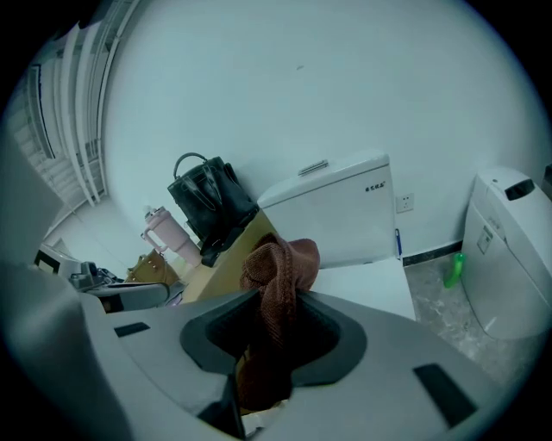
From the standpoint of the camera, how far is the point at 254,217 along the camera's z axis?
50.7cm

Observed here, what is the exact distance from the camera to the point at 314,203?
319 millimetres

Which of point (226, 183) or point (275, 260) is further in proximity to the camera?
point (226, 183)

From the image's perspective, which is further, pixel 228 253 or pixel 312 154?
pixel 312 154

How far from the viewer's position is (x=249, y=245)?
45.3cm

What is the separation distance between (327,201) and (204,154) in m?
0.603

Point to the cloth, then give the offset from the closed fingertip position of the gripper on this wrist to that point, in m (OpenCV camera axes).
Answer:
(280, 263), offset (0.010, -0.022, -0.006)

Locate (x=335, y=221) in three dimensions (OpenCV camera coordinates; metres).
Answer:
(0.158, -0.006, 0.328)

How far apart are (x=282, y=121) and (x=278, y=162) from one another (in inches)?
5.96

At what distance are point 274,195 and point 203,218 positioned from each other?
272mm

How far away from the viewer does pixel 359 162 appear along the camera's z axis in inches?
9.13

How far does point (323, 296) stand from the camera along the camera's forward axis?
0.085 m

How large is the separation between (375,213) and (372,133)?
0.285 meters

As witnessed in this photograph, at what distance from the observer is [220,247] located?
403 mm

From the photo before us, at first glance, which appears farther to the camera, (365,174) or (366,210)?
(366,210)

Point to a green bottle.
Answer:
[454,269]

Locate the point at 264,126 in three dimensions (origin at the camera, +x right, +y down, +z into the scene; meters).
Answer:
(-0.044, -0.362, 0.415)

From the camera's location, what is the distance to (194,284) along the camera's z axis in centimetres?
32.9

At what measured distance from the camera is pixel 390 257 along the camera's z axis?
324 millimetres
